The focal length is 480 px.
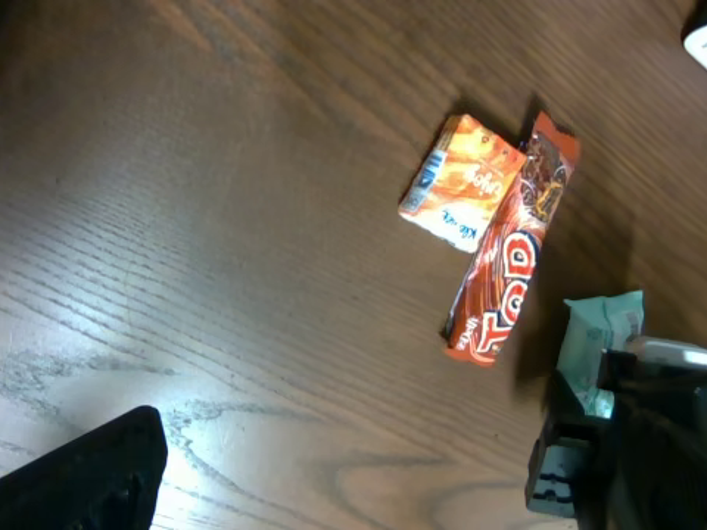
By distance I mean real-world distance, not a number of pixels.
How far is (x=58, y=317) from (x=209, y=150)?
128 millimetres

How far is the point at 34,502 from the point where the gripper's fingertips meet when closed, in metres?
0.057

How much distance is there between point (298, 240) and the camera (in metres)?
0.305

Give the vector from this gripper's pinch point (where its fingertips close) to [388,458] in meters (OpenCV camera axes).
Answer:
(0.020, 0.112, 0.265)

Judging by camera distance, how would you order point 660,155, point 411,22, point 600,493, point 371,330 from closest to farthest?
point 600,493 < point 411,22 < point 371,330 < point 660,155

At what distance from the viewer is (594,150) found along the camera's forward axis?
34.1 centimetres

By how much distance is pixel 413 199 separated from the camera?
295mm

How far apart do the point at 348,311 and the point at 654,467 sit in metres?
0.251

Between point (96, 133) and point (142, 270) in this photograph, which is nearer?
point (96, 133)

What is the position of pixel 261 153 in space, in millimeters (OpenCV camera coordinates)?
(-54, -66, 288)

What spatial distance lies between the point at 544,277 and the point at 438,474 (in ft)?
0.580

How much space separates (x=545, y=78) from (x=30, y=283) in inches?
13.46

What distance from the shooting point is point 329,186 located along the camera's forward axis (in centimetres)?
30.2

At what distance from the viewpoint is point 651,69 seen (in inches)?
13.24

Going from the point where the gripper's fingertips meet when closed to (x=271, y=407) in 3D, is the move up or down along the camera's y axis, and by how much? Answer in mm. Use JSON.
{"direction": "down", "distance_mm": 62}

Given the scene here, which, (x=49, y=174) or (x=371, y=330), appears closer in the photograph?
(x=49, y=174)

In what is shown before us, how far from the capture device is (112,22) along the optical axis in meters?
0.255

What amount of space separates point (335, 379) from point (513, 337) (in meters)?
0.141

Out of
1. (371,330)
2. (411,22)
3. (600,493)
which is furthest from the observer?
(371,330)

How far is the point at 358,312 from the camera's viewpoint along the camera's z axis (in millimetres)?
326

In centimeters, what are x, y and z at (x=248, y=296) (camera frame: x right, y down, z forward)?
(-6.5, 2.0, 30.6)

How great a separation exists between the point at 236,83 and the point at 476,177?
0.151 meters

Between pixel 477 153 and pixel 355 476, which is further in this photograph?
pixel 355 476

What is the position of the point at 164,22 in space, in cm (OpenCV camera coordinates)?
(-10.0, -12.9, 26.1)

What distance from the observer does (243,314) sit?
0.308 meters

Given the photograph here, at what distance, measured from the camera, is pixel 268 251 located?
0.302 metres

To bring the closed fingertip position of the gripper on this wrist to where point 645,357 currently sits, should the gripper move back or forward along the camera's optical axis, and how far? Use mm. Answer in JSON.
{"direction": "forward", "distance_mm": 150}
